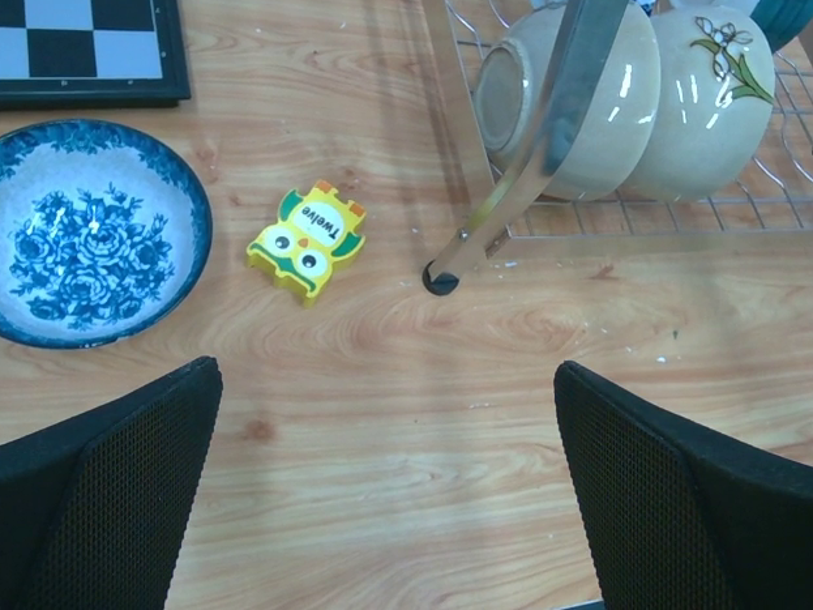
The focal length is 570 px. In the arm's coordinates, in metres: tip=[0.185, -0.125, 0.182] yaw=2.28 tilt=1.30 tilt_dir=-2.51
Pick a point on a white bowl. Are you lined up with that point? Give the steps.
White bowl: pixel (717, 93)
Where the gripper would land if it went straight down: (300, 461)
Gap right in the picture ≈ 0.187 m
Gap up in the picture ≈ 0.180 m
Picture right, in the arm's axes = (cos(yaw), sin(yaw)) = (cos(2.28), sin(2.28)) = (-0.651, 0.759)
Picture up, in the arm's axes = (-sin(yaw), cos(yaw)) = (-0.759, -0.651)
Move = gap right × picture right + gap up × picture up = 0.187 × (-0.651, 0.759) + 0.180 × (-0.759, -0.651) = (-0.258, 0.025) m
Target = tip + move = (0.185, -0.125) + (-0.258, 0.025) = (-0.073, -0.100) m
Length of the move = √((-0.258)² + 0.025²) = 0.259 m
Lined up (within 0.02 m)? 0.259 ≥ 0.02, so no
